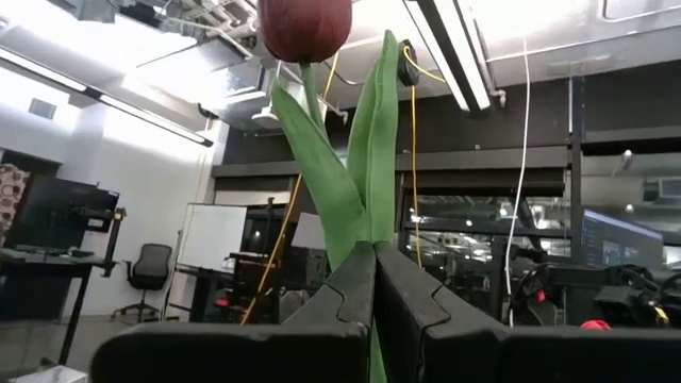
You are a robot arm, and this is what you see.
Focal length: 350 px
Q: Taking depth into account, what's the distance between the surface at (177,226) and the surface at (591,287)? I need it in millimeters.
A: 5275
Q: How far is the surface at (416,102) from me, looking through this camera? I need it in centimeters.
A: 396.4
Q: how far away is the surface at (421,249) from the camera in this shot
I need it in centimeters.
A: 367.8
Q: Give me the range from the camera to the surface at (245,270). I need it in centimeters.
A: 258.3
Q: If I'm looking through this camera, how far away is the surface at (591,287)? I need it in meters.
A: 0.611
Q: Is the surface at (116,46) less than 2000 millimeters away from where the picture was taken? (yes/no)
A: No.
